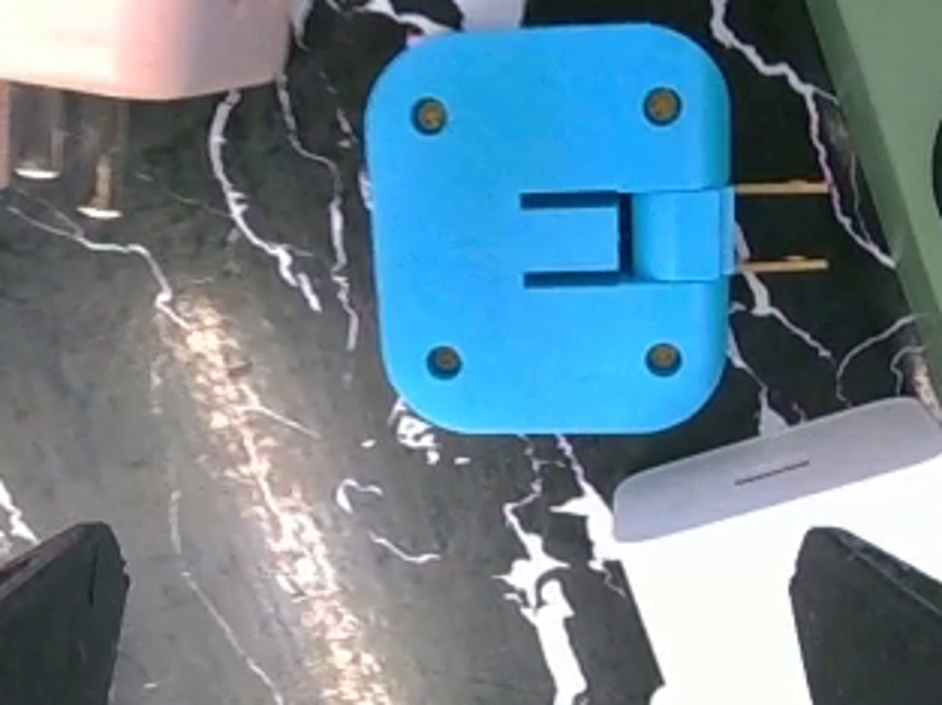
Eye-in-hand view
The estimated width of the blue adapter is 5.6 centimetres.
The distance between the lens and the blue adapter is 18.6 centimetres.
